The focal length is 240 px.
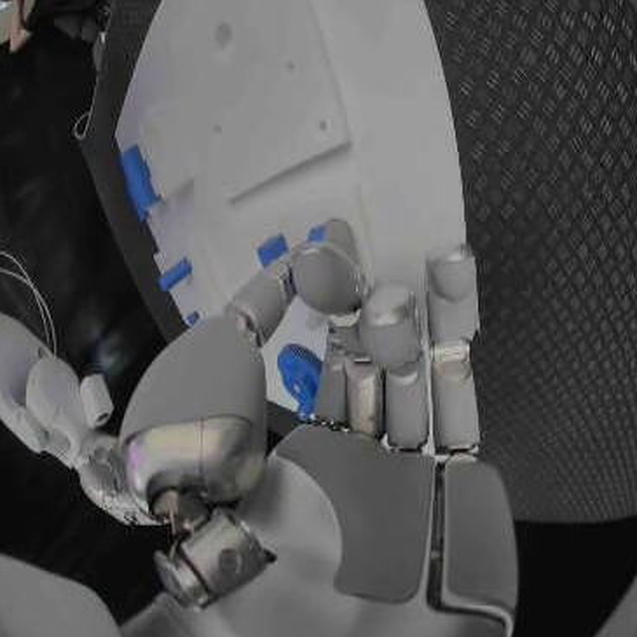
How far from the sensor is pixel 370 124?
0.333ft

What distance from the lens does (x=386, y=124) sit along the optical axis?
0.098 metres

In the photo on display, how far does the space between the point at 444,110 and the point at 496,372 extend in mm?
138

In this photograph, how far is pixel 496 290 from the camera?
114 millimetres

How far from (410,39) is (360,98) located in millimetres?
35

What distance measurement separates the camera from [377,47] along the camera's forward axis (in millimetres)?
80

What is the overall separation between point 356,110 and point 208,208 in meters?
0.152

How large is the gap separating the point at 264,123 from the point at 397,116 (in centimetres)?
7.7

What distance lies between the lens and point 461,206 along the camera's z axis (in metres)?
0.101

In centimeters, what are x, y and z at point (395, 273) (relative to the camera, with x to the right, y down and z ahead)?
(4.7, -2.1, 13.7)

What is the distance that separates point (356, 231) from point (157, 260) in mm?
314

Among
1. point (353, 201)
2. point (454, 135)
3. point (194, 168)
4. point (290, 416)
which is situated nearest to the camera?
point (454, 135)

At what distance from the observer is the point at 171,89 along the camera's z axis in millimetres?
140

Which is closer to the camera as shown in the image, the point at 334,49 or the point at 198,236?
the point at 334,49

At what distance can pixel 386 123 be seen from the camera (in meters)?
0.098

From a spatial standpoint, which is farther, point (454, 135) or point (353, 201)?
point (353, 201)

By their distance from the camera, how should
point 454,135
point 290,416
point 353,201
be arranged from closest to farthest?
point 454,135
point 353,201
point 290,416

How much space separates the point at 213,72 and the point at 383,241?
14.8cm

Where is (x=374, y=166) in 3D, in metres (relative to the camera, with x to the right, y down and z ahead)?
(0.030, -0.064, 0.112)

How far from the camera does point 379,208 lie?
0.402 ft

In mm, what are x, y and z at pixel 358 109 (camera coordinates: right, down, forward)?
(21, -85, 100)

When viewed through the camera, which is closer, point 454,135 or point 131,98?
point 454,135

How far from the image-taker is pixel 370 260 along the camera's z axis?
0.135m
